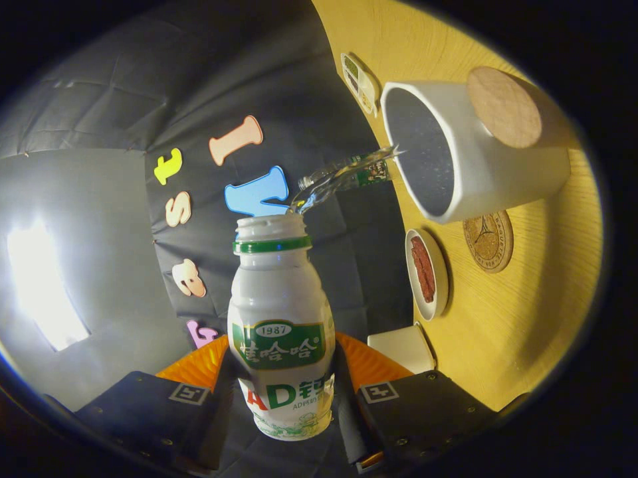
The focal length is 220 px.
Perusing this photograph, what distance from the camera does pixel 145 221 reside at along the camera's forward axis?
108.8 centimetres

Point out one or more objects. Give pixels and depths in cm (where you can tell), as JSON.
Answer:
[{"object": "desk", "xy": [522, 299]}, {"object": "bottle", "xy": [280, 332], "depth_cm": 8.7}, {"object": "coaster", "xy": [489, 240]}, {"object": "white cup", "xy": [474, 150]}]

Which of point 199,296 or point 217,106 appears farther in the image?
point 199,296

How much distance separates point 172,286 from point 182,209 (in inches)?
21.10

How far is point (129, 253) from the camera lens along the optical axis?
101.0 cm

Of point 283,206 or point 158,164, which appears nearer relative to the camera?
point 283,206

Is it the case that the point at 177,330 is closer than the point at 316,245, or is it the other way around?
the point at 316,245

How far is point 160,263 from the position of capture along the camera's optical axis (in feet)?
3.439

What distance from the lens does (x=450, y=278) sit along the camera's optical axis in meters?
0.266

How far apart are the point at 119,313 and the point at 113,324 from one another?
0.404ft

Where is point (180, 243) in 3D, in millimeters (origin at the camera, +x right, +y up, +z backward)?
(-714, -24, -970)

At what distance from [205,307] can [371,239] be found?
907 millimetres

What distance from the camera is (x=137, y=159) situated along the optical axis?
39.37 inches

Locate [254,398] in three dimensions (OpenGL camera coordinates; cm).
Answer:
(-3.2, -10.1, -8.6)

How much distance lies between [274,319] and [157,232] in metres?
1.312

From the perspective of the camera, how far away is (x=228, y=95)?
0.693 meters

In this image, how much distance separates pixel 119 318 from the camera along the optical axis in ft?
2.920

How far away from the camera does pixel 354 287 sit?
2.464 ft
